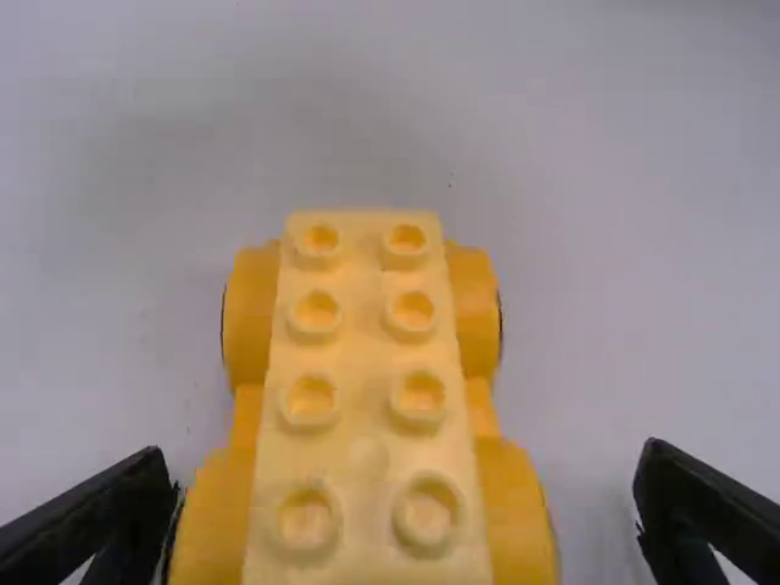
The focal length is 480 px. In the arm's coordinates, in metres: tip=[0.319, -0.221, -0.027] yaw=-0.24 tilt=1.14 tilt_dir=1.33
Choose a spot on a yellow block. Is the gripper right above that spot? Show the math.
Yellow block: at (367, 494)
Where the gripper would land: (402, 469)
Gap right in the picture ≈ -0.005 m
Gap up in the picture ≈ -0.013 m
Picture right, in the arm's axes = (cos(yaw), sin(yaw)) = (cos(-0.24), sin(-0.24)) = (0.971, -0.238)
Picture up, in the arm's axes = (-sin(yaw), cos(yaw)) = (0.238, 0.971)
Move = gap right · picture right + gap up · picture up = -0.005 · (0.971, -0.238) + (-0.013) · (0.238, 0.971) = (-0.008, -0.011) m
New position = tip + move = (0.319, -0.221) + (-0.008, -0.011) = (0.311, -0.232) m
Length of the move = √((-0.008)² + (-0.011)²) = 0.014 m
Lined up (within 0.02 m)? 0.014 < 0.02, so yes
